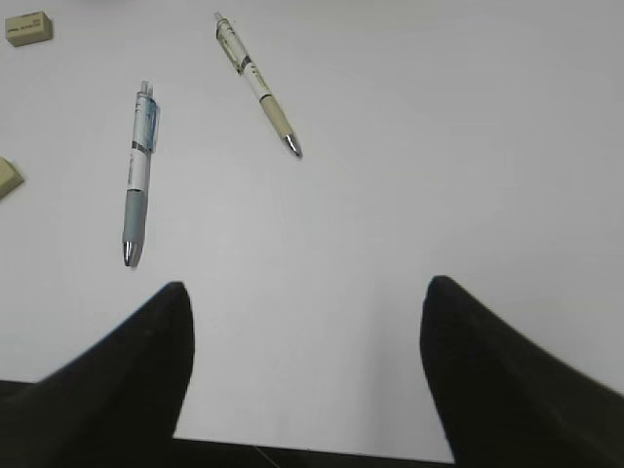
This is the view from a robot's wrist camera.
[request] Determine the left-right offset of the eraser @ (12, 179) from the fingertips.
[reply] Maybe 8.3 inches to the left.
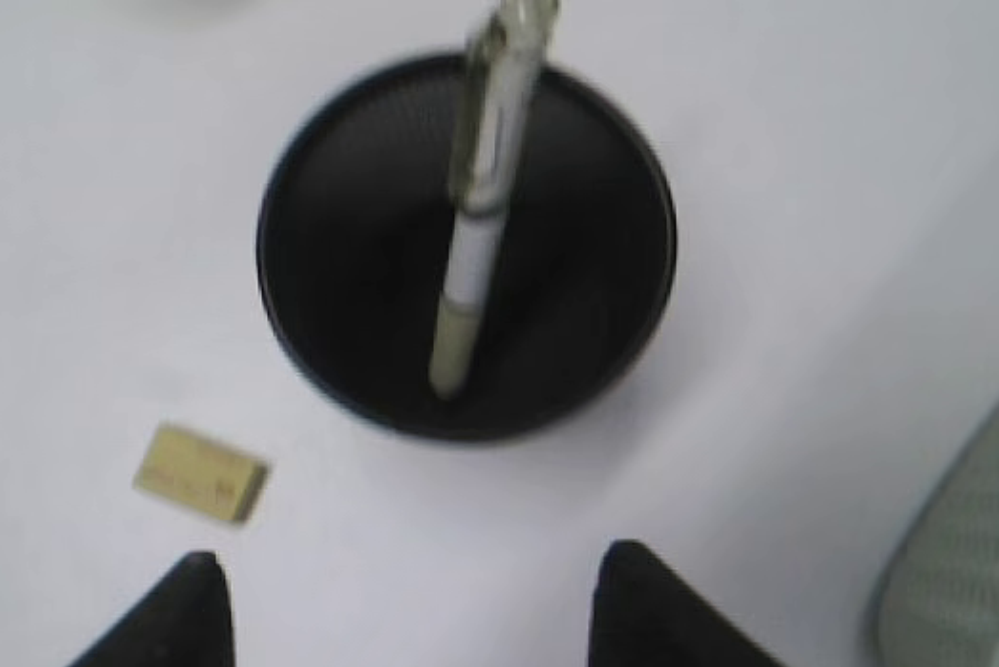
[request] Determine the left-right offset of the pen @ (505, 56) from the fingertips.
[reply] Maybe 0.7 inches to the right.
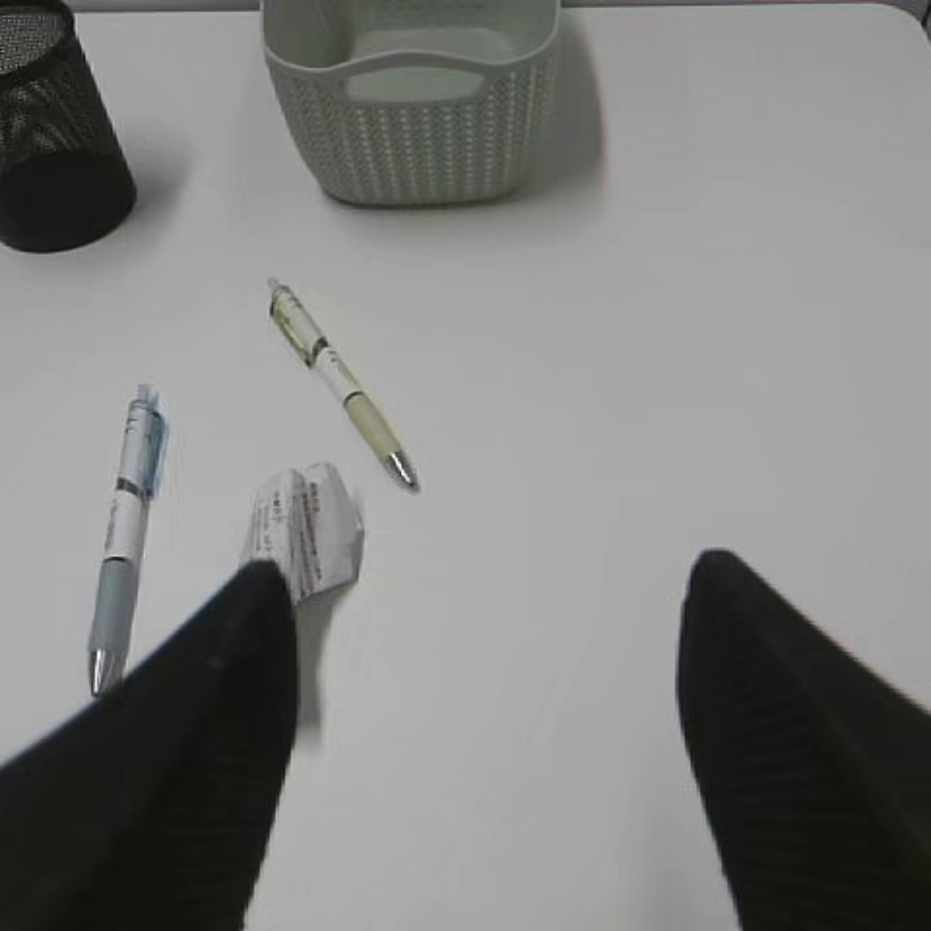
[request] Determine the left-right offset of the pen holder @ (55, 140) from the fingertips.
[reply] Maybe 7.9 inches to the left.
